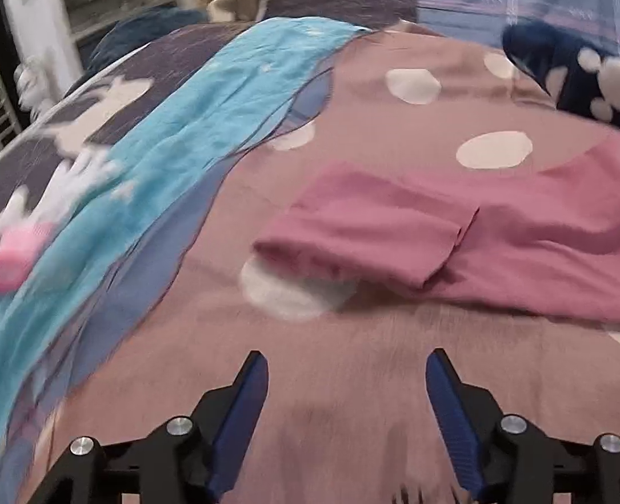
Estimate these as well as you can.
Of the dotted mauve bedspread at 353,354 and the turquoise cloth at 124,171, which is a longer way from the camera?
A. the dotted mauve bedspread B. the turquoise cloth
B. the turquoise cloth
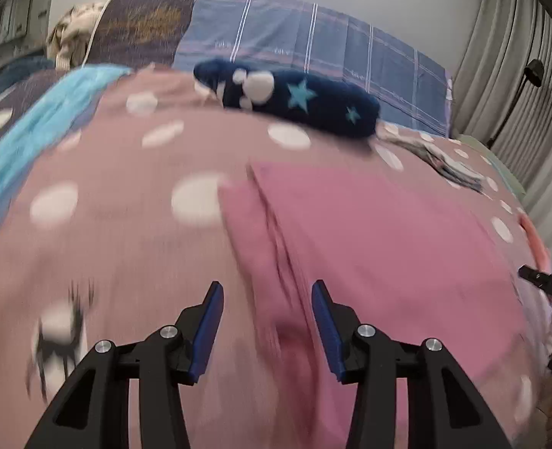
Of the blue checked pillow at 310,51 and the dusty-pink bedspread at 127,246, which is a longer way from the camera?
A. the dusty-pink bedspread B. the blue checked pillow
B. the blue checked pillow
